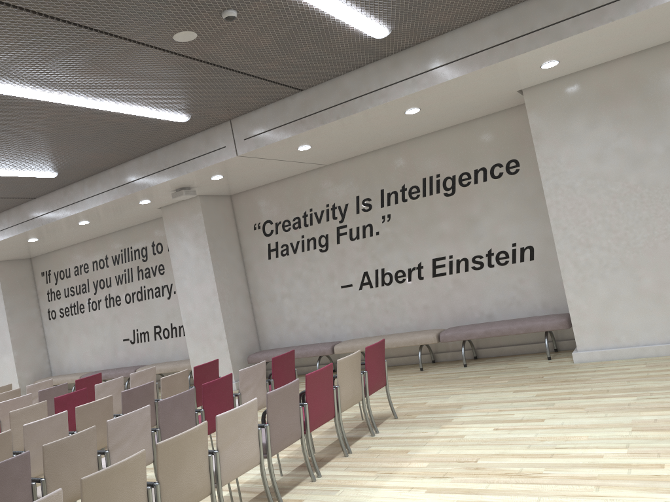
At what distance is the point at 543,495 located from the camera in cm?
382

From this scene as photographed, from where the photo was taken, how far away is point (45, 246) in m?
12.9

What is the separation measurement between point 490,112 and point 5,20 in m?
6.12

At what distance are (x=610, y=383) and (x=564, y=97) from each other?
3.44 m

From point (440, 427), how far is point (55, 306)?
453 inches

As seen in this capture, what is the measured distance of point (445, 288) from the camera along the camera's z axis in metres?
8.98

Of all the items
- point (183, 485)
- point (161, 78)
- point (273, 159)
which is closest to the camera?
point (183, 485)

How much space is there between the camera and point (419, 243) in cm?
915

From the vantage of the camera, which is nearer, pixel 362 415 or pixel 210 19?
pixel 210 19

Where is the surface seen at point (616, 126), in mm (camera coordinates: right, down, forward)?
(3326, -1478, 6851)

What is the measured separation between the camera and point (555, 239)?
7300 millimetres

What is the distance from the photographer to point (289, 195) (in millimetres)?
10357

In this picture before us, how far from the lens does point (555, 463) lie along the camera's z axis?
431cm

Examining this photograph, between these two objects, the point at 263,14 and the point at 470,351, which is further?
the point at 470,351

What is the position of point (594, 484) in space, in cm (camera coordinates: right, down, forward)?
(172, 154, 385)

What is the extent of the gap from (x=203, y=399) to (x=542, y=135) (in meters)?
5.11

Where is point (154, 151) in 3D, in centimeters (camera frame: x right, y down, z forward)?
(-269, -150, 865)

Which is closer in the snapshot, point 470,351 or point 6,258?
point 470,351

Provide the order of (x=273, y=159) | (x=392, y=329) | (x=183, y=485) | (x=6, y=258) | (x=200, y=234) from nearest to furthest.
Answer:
(x=183, y=485) < (x=273, y=159) < (x=392, y=329) < (x=200, y=234) < (x=6, y=258)

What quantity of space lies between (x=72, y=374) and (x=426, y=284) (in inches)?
353

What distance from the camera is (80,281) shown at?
13.6 meters

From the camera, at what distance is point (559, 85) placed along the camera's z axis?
23.4ft

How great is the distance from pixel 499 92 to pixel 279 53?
2.93 metres
